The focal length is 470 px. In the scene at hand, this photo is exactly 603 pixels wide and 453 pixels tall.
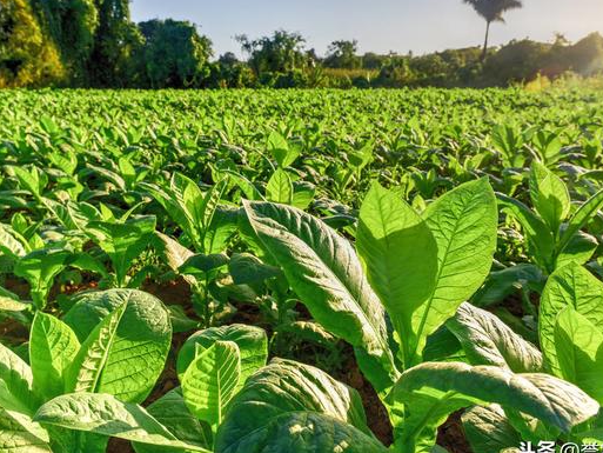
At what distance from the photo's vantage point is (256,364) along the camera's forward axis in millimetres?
1024

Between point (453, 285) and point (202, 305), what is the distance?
129 centimetres

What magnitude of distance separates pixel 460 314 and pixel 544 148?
11.9ft

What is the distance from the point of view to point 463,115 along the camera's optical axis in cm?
874

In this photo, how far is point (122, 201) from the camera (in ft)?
12.4

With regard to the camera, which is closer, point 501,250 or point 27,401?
point 27,401

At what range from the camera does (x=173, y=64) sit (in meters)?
38.6

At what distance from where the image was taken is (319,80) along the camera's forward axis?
34.6 m

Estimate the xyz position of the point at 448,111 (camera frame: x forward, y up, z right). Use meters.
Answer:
(10.45, 2.55, 3.25)

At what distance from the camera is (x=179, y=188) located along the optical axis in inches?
88.8

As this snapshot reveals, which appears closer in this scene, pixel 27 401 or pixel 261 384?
pixel 261 384

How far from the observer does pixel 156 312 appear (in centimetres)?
102

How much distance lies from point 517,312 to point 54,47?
56.1 m

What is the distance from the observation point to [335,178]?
361cm

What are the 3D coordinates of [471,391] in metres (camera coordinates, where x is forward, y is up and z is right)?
(0.60, -0.21, 0.22)

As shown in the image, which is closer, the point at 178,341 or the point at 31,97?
the point at 178,341

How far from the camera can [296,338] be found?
79.2 inches

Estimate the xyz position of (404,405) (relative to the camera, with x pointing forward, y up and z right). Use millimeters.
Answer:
(927, -351, 203)

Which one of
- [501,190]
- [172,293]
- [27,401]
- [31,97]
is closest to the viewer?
[27,401]

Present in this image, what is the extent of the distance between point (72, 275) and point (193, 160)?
1.96 meters

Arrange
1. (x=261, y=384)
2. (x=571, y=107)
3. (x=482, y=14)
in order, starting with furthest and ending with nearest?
(x=482, y=14) > (x=571, y=107) > (x=261, y=384)

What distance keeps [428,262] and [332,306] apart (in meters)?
0.19

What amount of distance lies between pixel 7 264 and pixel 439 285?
1.88 m
